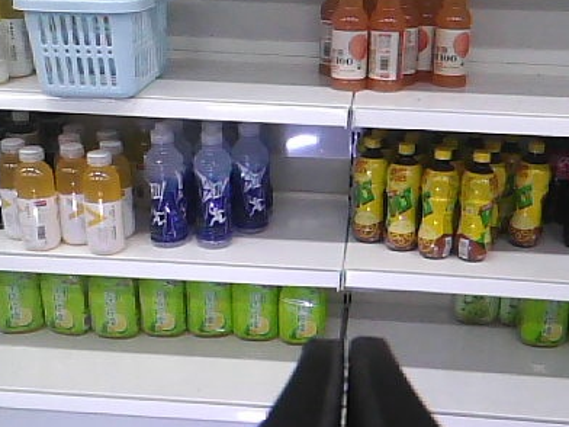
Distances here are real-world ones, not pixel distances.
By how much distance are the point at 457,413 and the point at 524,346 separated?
0.907ft

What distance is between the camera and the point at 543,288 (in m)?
1.221

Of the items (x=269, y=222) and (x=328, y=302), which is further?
(x=328, y=302)

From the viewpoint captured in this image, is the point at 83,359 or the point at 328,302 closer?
the point at 83,359

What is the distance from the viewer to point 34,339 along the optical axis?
1.531 meters

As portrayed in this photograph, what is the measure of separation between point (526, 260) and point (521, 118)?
30.4 centimetres

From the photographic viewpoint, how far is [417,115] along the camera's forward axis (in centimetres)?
113.8

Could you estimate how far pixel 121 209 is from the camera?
51.65 inches

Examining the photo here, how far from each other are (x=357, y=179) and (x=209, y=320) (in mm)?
446

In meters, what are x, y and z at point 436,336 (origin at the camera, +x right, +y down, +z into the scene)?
(0.322, 0.262, 1.511)

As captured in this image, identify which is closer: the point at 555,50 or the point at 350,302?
the point at 555,50

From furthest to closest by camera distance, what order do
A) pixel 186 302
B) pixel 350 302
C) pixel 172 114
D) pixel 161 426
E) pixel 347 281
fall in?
1. pixel 350 302
2. pixel 186 302
3. pixel 161 426
4. pixel 347 281
5. pixel 172 114

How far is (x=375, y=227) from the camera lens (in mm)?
1357

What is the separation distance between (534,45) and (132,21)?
782 millimetres

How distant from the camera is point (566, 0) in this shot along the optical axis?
53.83 inches

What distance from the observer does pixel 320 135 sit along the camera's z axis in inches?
60.43

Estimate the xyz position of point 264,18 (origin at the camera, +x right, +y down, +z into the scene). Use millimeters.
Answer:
(-39, -394, 1458)

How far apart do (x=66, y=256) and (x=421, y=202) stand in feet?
2.123

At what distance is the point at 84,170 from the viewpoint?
4.326ft

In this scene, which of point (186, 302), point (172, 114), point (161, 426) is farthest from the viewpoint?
point (186, 302)

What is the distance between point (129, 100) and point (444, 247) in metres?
0.602

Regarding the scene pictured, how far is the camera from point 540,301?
1420 millimetres

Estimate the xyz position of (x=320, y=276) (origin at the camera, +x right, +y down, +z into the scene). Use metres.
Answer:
(0.063, 0.113, 1.276)
